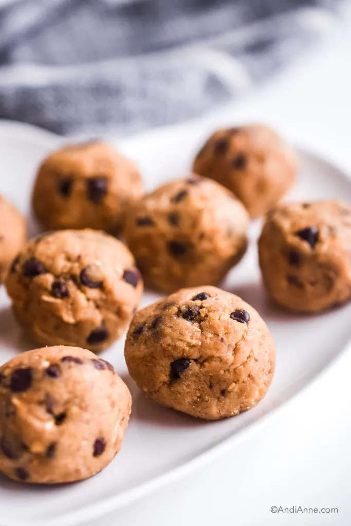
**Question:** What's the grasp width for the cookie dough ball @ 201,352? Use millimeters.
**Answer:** about 36 mm

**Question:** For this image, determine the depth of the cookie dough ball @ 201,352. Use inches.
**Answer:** about 9.5 in

